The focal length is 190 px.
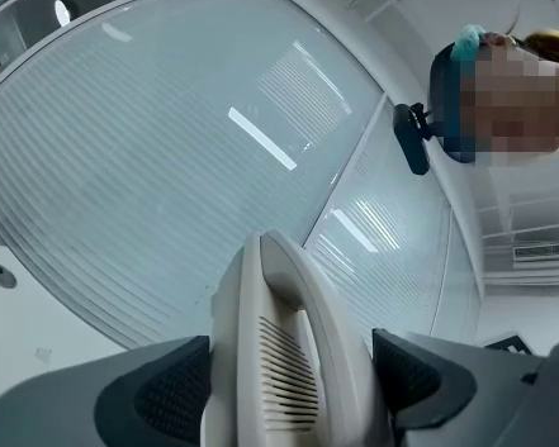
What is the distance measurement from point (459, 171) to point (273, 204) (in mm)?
2259

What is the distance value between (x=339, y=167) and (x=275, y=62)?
1.479 feet

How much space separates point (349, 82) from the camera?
0.779 m

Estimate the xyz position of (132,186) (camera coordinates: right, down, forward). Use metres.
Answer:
(-0.311, -0.081, 0.349)

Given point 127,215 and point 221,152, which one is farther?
point 221,152

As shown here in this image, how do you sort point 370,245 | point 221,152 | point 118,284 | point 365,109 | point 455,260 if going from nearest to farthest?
point 118,284 < point 221,152 < point 370,245 < point 365,109 < point 455,260

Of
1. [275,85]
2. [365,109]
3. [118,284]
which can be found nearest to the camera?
[118,284]

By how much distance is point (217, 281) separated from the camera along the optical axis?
0.411 meters

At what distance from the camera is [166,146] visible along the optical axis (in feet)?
1.287

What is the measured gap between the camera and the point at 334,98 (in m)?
0.696

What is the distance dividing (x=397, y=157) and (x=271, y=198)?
77.6 centimetres

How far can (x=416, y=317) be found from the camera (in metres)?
0.771

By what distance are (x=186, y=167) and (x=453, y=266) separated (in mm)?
1738

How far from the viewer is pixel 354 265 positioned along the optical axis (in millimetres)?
605

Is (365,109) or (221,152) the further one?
(365,109)

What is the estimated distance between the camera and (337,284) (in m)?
0.562

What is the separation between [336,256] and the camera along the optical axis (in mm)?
575

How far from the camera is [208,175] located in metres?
0.433

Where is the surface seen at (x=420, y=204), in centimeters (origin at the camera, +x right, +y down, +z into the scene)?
(78.6, -11.7, 92.0)

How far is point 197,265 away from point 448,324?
1.703m

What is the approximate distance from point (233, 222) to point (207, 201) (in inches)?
3.05

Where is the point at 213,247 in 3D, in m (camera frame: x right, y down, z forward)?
(-0.149, 0.054, 0.418)
